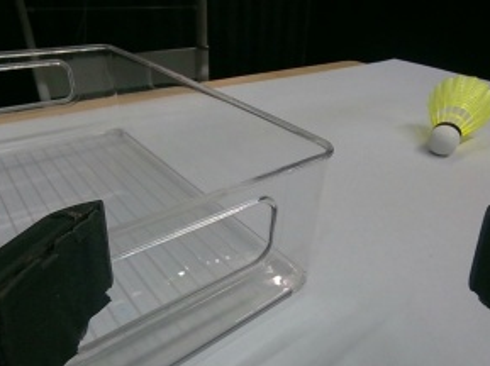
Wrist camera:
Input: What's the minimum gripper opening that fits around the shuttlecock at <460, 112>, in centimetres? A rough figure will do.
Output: 6
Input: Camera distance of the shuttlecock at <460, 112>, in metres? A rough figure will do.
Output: 0.34
